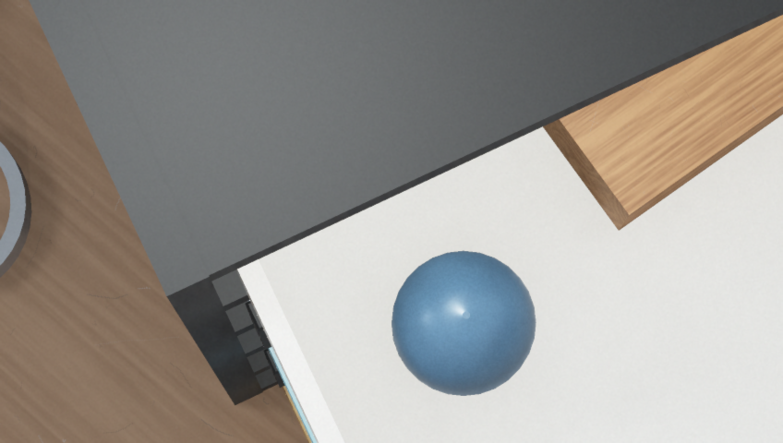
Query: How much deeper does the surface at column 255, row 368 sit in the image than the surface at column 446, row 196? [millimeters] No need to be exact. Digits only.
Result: 261
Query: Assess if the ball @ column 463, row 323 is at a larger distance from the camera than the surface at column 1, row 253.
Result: No.
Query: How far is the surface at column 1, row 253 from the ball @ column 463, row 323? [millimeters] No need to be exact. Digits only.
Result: 465
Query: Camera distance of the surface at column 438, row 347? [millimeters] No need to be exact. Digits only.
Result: 917
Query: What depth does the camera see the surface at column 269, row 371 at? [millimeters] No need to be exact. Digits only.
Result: 1323
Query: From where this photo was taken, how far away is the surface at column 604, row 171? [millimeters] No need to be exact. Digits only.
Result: 935
